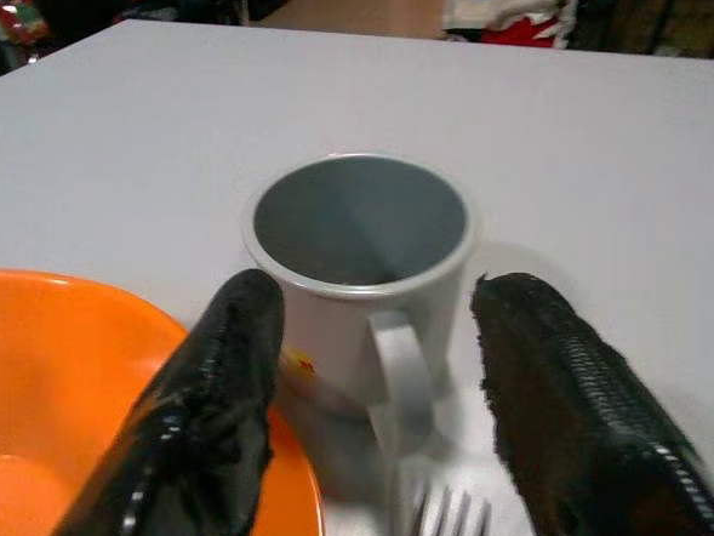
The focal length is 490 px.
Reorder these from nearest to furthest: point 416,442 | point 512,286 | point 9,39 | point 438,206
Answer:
point 512,286 → point 416,442 → point 438,206 → point 9,39

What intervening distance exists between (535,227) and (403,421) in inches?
7.12

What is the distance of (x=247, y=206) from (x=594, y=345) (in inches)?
5.55

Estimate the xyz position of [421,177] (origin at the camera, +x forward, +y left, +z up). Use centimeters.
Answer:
(19.5, -2.6, 3.6)

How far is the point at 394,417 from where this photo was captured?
14.2cm

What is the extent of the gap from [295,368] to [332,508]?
51mm

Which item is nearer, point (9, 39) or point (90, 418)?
point (90, 418)

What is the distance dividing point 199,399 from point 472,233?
123 mm

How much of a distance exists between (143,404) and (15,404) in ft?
0.522

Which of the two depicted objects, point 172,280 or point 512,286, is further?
point 172,280

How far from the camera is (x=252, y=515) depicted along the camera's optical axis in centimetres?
7.4

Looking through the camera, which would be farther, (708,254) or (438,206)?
(708,254)

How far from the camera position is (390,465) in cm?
18.4

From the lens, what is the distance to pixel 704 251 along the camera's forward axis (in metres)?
0.264

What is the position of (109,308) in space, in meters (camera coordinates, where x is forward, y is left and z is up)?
(0.177, 0.090, -0.015)

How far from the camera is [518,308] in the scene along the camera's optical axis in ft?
0.272

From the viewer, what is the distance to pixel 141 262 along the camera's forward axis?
0.272 m

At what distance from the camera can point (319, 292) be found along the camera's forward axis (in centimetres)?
14.9

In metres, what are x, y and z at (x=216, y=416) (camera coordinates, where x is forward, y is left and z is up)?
(0.064, 0.018, -0.019)

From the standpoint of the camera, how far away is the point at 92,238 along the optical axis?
291 millimetres

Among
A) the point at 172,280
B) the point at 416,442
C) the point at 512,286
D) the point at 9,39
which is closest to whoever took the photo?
the point at 512,286

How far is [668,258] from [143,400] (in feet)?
0.910

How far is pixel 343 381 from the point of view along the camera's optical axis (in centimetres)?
17.9
